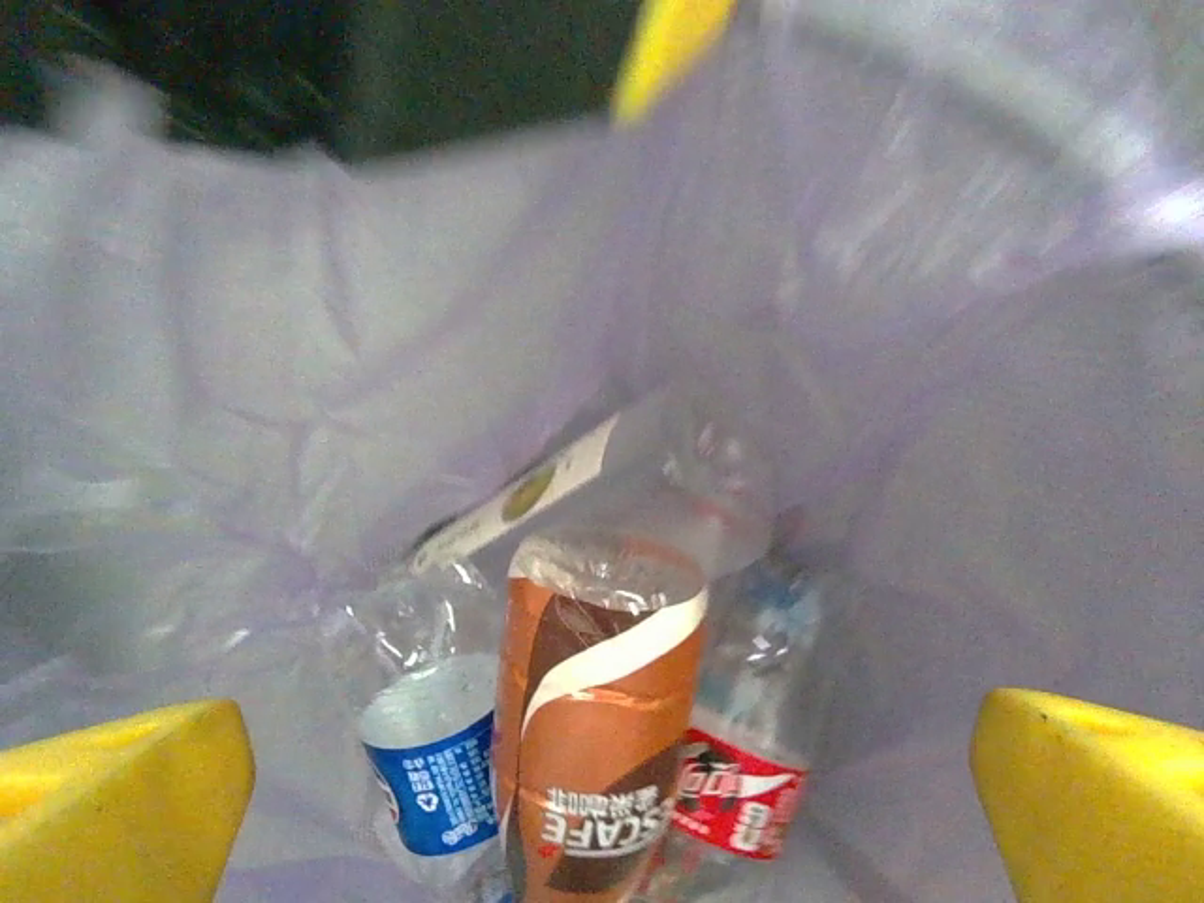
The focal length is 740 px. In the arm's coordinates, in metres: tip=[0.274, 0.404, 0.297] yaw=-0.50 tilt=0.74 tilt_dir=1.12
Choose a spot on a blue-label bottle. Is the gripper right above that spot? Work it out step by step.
Blue-label bottle: at (427, 781)
Spot straight below the gripper: (630, 702)
Error right in the image ≈ -0.065 m
Error up in the image ≈ -0.024 m
Image right, in the arm's axes = (cos(yaw), sin(yaw)) = (cos(-0.50), sin(-0.50)) = (0.878, -0.479)
Image up, in the arm's axes = (-sin(yaw), cos(yaw)) = (0.479, 0.878)
Move = error right * image right + error up * image up = -0.065 * (0.878, -0.479) + (-0.024) * (0.479, 0.878) = (-0.069, 0.010) m
Goal = tip + move = (0.274, 0.404) + (-0.069, 0.010) = (0.205, 0.414) m
Length of the move = sqrt((-0.069)^2 + 0.010^2) = 0.070 m
Lined up (within 0.02 m)? 0.070 >= 0.02, so no
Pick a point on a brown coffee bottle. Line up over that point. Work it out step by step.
Brown coffee bottle: at (602, 734)
Spot straight below the gripper: (630, 702)
Error right in the image ≈ -0.008 m
Error up in the image ≈ -0.009 m
Image right, in the arm's axes = (cos(yaw), sin(yaw)) = (cos(-0.50), sin(-0.50)) = (0.878, -0.479)
Image up, in the arm's axes = (-sin(yaw), cos(yaw)) = (0.479, 0.878)
Move = error right * image right + error up * image up = -0.008 * (0.878, -0.479) + (-0.009) * (0.479, 0.878) = (-0.011, -0.004) m
Goal = tip + move = (0.274, 0.404) + (-0.011, -0.004) = (0.263, 0.400) m
Length of the move = sqrt((-0.011)^2 + (-0.004)^2) = 0.012 m
Lined up before moving (within 0.02 m)? 0.012 < 0.02, so yes
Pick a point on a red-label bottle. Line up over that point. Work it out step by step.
Red-label bottle: at (744, 806)
Spot straight below the gripper: (630, 702)
Error right in the image ≈ 0.034 m
Error up in the image ≈ -0.036 m
Image right, in the arm's axes = (cos(yaw), sin(yaw)) = (cos(-0.50), sin(-0.50)) = (0.878, -0.479)
Image up, in the arm's axes = (-sin(yaw), cos(yaw)) = (0.479, 0.878)
Move = error right * image right + error up * image up = 0.034 * (0.878, -0.479) + (-0.036) * (0.479, 0.878) = (0.013, -0.048) m
Goal = tip + move = (0.274, 0.404) + (0.013, -0.048) = (0.287, 0.356) m
Length of the move = sqrt(0.013^2 + (-0.048)^2) = 0.050 m
Lined up before moving (within 0.02 m)? 0.050 >= 0.02, so no
